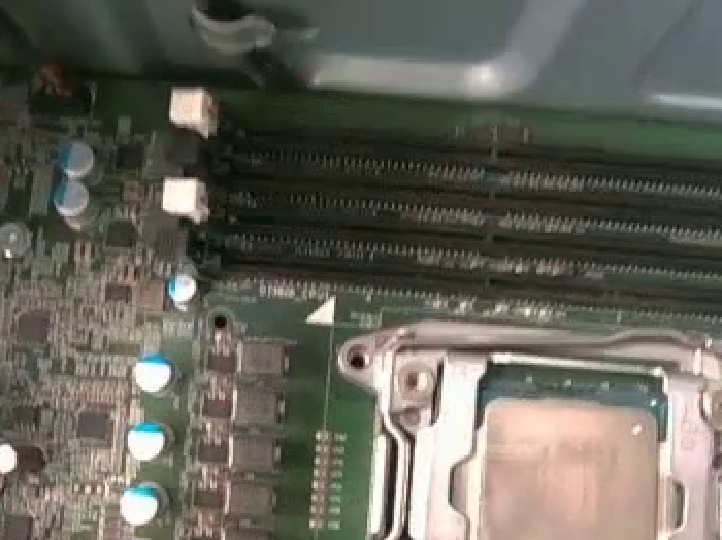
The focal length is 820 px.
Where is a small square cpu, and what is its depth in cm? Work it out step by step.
Location: (566, 495)
Edges: (478, 495), (657, 508)
Size in pixels = sqrt((657 - 478)^2 + (508 - 495)^2) = 179 px
Physical size: about 3.9 cm
Depth = focal length * physical size / size in pixels = 820 * 3.9 / 179 = 17.9 cm
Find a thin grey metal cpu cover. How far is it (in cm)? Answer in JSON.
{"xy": [407, 402], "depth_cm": 18.0}
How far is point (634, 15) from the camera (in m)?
0.15
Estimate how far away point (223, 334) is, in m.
0.19
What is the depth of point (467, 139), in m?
0.19
